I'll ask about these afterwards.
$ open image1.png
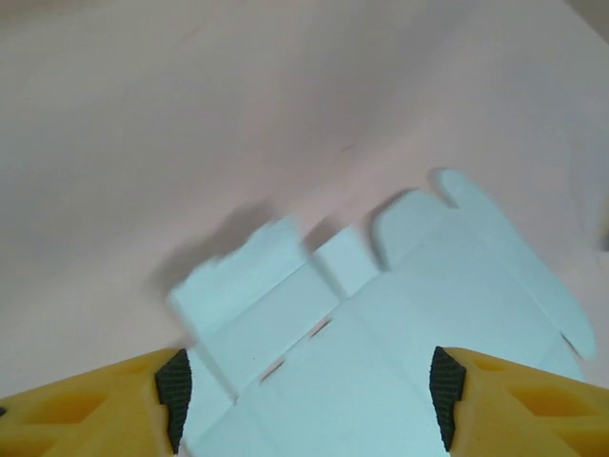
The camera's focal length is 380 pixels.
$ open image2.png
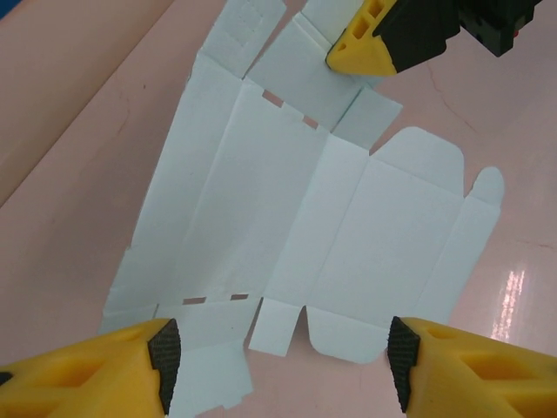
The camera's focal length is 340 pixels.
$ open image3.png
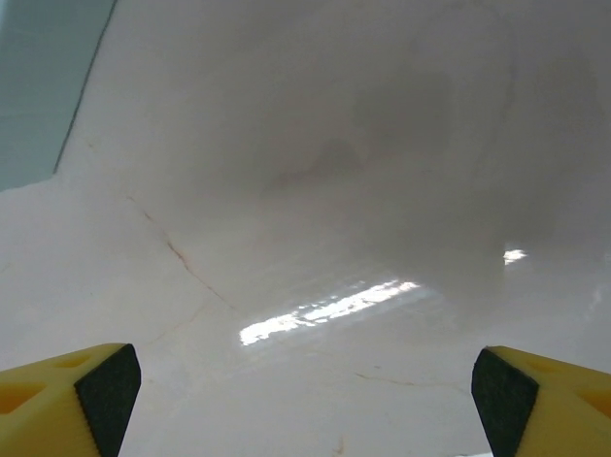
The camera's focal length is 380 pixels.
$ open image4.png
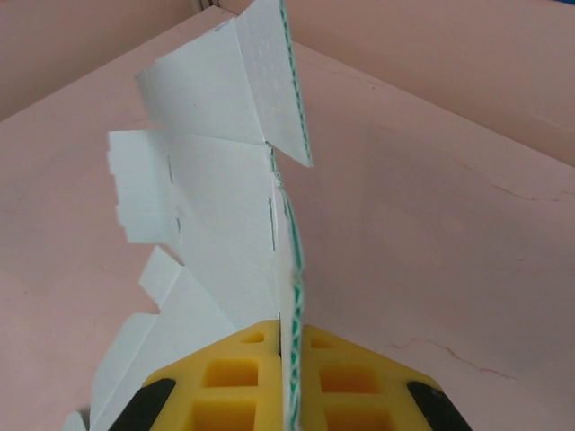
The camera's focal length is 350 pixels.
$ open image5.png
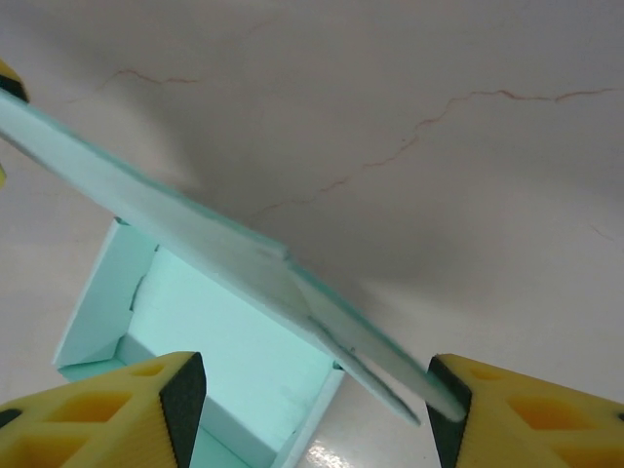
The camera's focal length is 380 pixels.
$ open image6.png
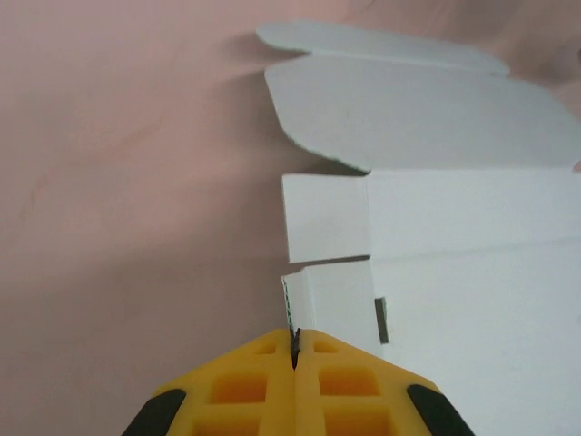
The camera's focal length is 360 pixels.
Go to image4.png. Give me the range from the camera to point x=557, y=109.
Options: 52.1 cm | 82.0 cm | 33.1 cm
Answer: 33.1 cm
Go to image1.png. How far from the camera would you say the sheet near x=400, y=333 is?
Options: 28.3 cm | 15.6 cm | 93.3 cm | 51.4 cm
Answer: 28.3 cm
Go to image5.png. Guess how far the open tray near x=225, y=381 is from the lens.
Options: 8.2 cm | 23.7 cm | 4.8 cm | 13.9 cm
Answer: 23.7 cm
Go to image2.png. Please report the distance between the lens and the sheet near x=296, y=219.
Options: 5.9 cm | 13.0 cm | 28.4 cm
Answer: 28.4 cm
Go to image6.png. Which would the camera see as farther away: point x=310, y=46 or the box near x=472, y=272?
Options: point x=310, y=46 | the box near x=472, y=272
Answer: point x=310, y=46
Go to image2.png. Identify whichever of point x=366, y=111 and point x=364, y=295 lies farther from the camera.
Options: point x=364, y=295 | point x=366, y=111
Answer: point x=364, y=295
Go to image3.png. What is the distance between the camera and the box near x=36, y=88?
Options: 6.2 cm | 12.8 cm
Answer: 12.8 cm
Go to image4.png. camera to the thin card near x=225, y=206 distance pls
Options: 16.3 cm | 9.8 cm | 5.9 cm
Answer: 16.3 cm
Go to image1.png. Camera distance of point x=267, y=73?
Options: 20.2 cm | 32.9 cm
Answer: 32.9 cm
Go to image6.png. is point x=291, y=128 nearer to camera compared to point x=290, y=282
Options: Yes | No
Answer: No
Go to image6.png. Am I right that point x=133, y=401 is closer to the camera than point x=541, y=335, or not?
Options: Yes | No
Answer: Yes
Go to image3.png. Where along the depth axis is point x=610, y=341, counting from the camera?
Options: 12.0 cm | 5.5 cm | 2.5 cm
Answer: 12.0 cm
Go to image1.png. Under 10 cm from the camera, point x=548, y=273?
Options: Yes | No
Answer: No
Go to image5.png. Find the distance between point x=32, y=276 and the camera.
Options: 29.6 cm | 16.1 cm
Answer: 29.6 cm
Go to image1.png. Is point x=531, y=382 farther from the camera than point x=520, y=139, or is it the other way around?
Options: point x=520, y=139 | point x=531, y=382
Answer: point x=520, y=139
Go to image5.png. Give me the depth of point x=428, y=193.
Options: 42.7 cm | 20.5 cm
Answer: 20.5 cm
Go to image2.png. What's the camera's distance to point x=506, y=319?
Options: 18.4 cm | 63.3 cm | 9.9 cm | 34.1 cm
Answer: 34.1 cm
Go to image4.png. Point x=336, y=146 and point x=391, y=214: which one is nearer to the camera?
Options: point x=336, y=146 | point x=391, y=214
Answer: point x=391, y=214
